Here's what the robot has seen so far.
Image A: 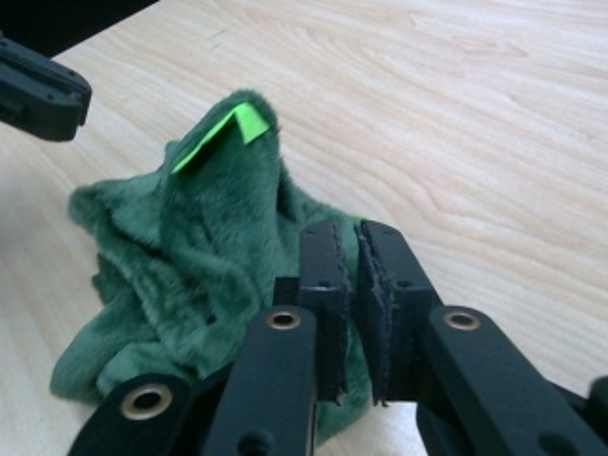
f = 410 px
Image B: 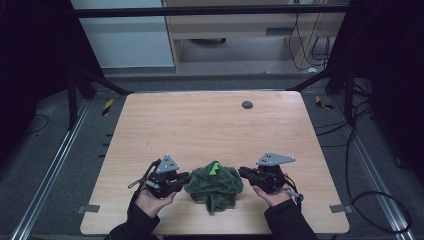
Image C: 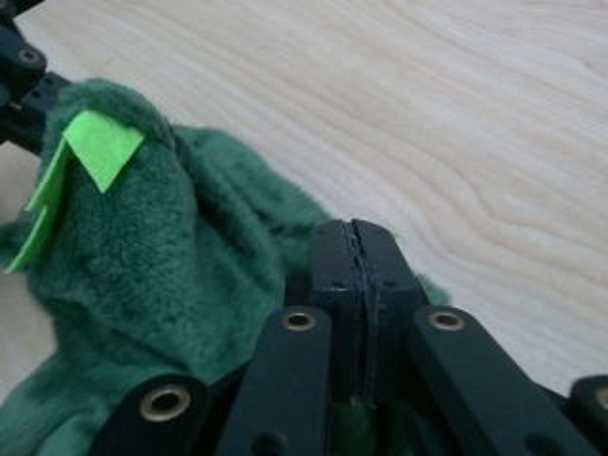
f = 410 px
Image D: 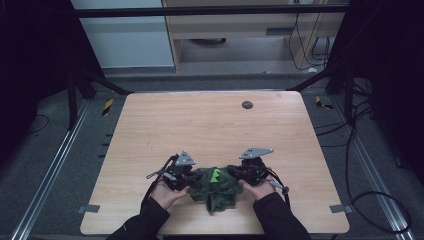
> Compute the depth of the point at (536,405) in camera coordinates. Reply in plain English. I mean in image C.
That's 4.9 centimetres.
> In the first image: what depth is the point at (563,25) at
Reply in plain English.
The point at (563,25) sits about 30.9 centimetres away.
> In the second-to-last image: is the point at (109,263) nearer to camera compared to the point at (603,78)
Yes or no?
Yes
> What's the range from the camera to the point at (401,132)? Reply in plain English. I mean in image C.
20.9 centimetres from the camera.
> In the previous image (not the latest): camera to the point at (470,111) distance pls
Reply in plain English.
20.7 centimetres, roughly.
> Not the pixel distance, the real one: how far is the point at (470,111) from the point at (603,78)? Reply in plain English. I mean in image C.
That's roughly 6.6 centimetres.
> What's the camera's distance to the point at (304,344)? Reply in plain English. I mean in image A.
Roughly 6.4 centimetres from the viewpoint.
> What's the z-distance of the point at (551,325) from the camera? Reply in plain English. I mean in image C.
The camera is 14.3 centimetres from the point at (551,325).
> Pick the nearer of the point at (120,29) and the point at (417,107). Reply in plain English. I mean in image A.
The point at (417,107) is closer.
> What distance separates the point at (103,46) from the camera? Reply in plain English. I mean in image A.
That's 45.5 centimetres.
